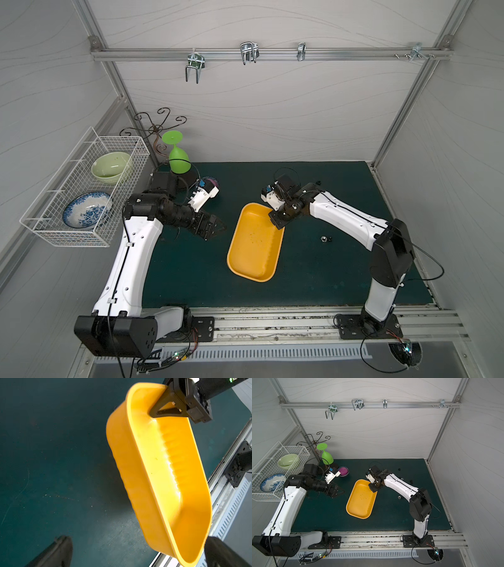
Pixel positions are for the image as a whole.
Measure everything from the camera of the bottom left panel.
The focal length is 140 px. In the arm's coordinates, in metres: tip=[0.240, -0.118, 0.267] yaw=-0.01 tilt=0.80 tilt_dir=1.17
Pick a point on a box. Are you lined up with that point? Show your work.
Box: pixel (157, 474)
Spot straight below the gripper: (98, 515)
Error right in the image ≈ 0.097 m
Error up in the image ≈ 0.079 m
Image right, in the arm's axes = (cos(yaw), sin(yaw)) = (cos(-0.01), sin(-0.01)) = (1.000, -0.010)
Image up, in the arm's axes = (-sin(yaw), cos(yaw)) = (0.010, 1.000)
Move = error right * image right + error up * image up = 0.097 * (1.000, -0.010) + 0.079 * (0.010, 1.000) = (0.098, 0.078) m
Target = tip + move = (0.240, -0.118) + (0.098, 0.078) = (0.338, -0.040) m
Distance to move = sqrt(0.098^2 + 0.078^2) = 0.125 m
Lined up (within 0.02 m)? 0.125 >= 0.02, so no
